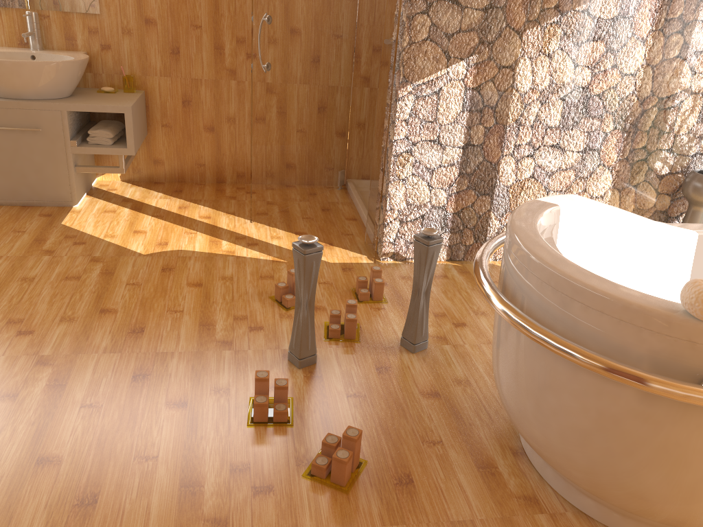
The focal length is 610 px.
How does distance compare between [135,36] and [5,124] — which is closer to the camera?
[5,124]

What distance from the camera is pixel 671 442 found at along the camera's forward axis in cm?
132

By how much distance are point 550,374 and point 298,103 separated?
2.38 metres

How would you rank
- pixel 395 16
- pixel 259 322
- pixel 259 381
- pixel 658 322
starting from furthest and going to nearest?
pixel 395 16 → pixel 259 322 → pixel 259 381 → pixel 658 322

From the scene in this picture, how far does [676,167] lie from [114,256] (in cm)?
279

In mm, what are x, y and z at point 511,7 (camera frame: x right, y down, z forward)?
(681, -1091, 2597)

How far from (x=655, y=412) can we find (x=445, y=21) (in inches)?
73.6

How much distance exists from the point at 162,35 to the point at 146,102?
0.41 m

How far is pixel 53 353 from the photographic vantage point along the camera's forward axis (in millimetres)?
2119

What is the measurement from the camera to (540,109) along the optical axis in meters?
2.81

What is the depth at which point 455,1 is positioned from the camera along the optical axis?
100 inches

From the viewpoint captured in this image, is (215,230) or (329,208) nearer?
(215,230)

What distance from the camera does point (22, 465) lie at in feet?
5.39

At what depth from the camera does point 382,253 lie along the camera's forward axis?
3.00 m

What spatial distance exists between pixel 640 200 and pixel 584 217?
1.44 meters

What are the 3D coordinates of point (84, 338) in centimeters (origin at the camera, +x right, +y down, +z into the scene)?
(-97, 27, 222)

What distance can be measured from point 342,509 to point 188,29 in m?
2.98

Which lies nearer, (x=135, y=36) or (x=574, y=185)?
(x=574, y=185)

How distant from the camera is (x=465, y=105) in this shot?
9.01 ft

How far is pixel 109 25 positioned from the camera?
350cm

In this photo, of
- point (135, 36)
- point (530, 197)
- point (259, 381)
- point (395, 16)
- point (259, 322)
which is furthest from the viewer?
point (135, 36)

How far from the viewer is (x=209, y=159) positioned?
12.8 ft

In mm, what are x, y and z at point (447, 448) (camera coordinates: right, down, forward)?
(290, 557, 1831)
